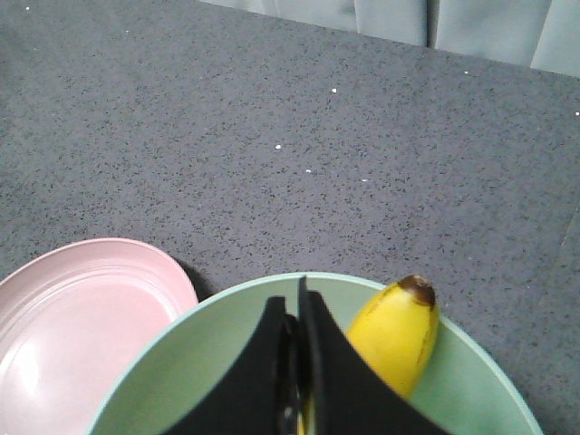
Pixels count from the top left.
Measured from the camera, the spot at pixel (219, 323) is 24.3 centimeters away.
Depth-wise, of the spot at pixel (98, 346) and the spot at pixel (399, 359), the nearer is the spot at pixel (399, 359).
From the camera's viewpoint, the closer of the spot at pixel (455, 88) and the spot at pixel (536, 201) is the spot at pixel (536, 201).
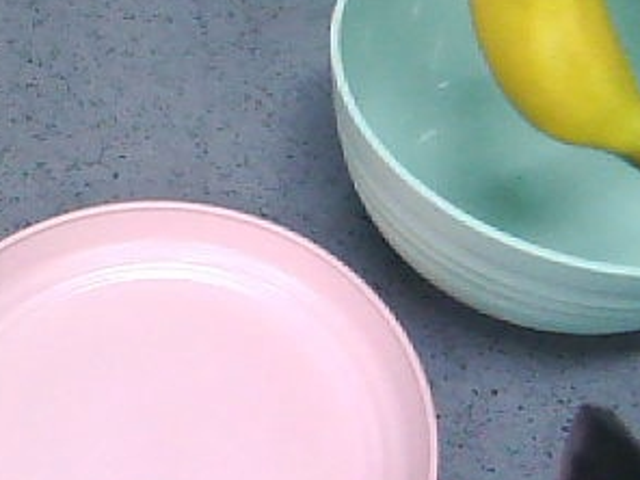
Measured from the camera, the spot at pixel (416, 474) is 36.6 centimeters away.
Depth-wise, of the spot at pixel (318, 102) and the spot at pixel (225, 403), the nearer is the spot at pixel (225, 403).
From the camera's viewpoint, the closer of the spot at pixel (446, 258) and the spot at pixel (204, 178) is the spot at pixel (446, 258).
